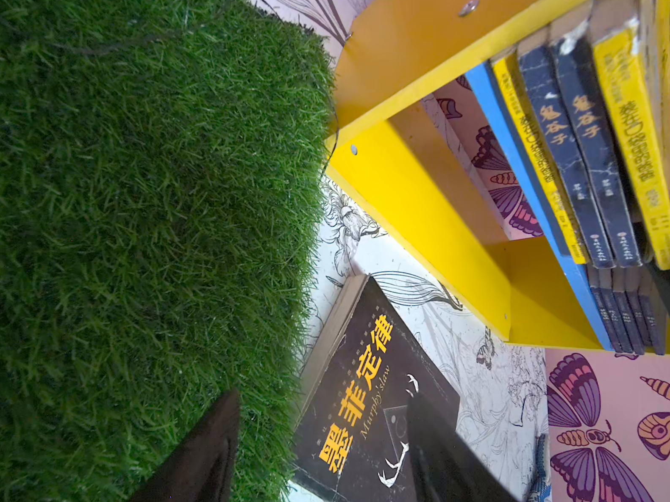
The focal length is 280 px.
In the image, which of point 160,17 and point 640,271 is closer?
point 160,17

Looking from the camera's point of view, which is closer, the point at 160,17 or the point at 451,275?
the point at 160,17

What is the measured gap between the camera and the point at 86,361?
11.2cm

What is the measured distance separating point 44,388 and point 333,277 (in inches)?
7.29

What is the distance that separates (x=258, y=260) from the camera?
164 mm

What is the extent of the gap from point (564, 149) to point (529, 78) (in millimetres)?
52

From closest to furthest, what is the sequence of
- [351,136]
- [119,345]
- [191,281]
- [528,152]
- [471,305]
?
1. [119,345]
2. [191,281]
3. [528,152]
4. [351,136]
5. [471,305]

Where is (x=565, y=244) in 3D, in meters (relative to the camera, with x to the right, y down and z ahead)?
(0.203, -0.006, 0.261)

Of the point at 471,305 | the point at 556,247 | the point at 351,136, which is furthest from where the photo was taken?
the point at 471,305

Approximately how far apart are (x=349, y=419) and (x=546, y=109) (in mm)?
228

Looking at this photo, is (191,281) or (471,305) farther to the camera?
(471,305)

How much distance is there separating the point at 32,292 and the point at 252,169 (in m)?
0.112

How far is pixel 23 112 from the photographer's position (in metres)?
0.107

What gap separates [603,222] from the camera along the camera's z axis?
21.1 centimetres

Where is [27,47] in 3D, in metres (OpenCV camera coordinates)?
(-0.127, -0.079, 0.110)

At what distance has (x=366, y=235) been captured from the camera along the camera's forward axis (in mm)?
295

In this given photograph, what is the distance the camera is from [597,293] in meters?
0.330

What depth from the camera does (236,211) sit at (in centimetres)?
16.1

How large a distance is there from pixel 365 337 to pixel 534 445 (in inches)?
22.08

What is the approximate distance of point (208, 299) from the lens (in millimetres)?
144

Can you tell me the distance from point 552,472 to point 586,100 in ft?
2.679

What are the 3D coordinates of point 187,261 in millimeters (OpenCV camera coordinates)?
(-75, 5, 142)

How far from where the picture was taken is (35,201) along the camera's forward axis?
0.107 m
